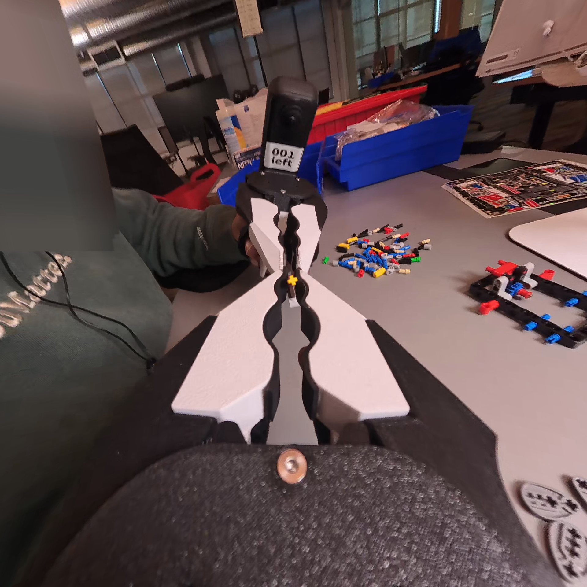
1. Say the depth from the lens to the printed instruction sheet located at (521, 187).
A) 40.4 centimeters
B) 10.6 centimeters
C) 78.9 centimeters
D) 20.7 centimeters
A)
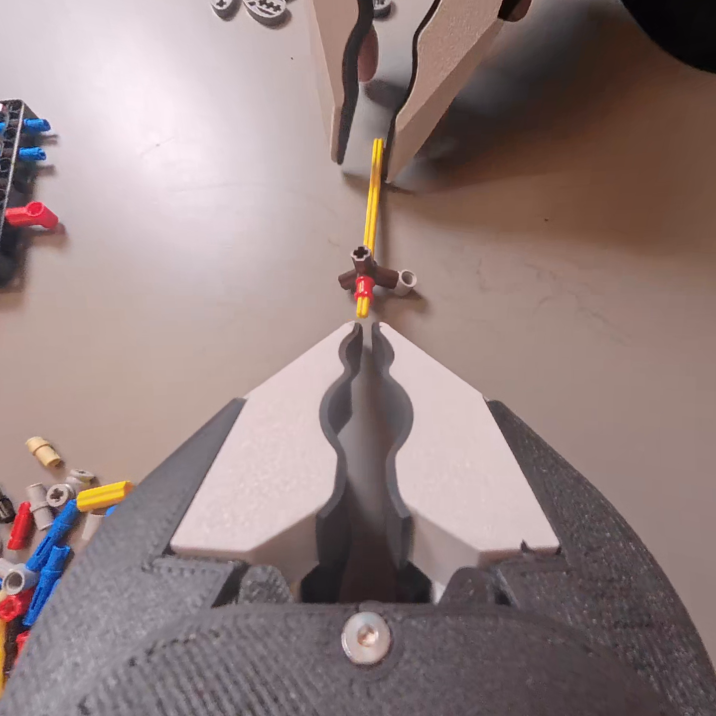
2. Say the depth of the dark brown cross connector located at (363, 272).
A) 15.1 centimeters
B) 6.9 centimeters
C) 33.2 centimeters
A)
